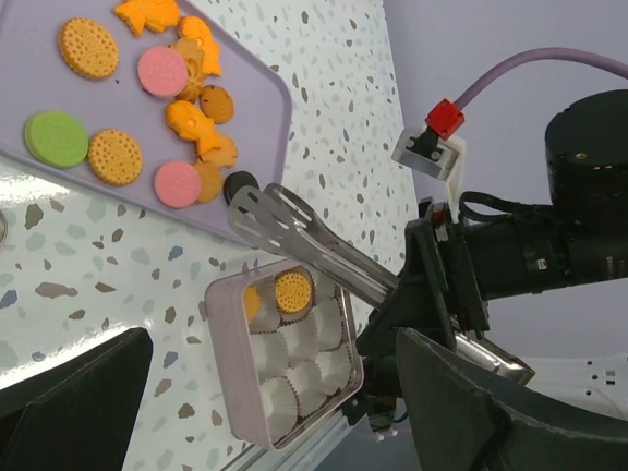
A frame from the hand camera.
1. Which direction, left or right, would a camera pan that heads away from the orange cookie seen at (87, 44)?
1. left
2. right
2
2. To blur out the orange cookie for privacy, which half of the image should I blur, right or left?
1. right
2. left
2
